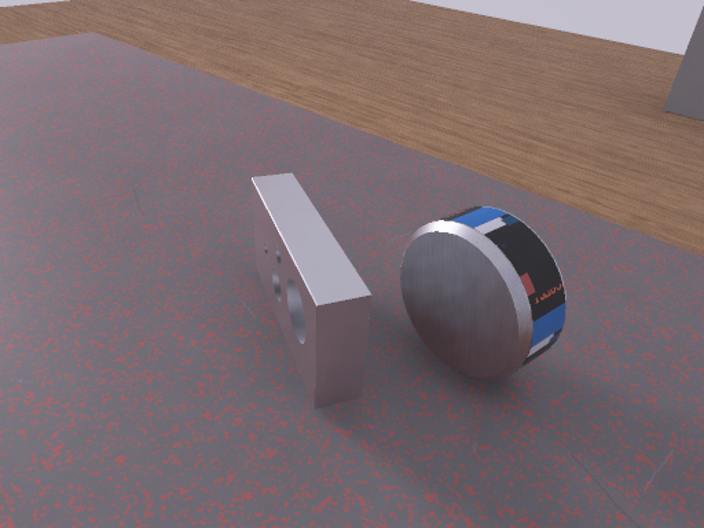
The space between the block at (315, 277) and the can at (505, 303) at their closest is 37 millimetres.
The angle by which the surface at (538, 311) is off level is 65°.
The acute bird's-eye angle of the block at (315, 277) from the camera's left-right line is 69°.
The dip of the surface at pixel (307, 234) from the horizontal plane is 0°.
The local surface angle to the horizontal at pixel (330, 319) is 90°.
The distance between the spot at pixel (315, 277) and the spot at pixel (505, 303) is 85 millimetres.
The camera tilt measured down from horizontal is 35°.
